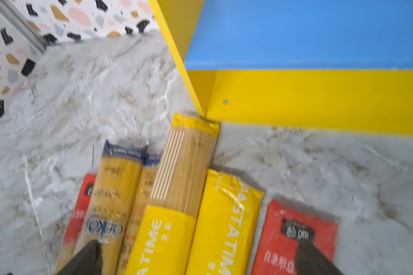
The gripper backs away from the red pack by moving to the left.
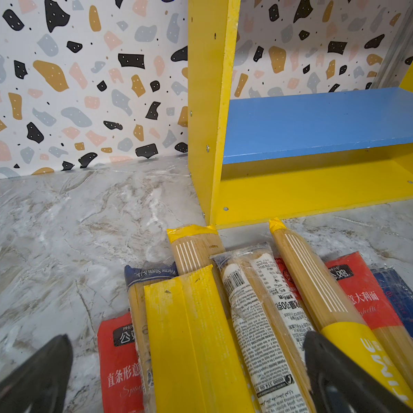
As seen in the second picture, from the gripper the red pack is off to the left.
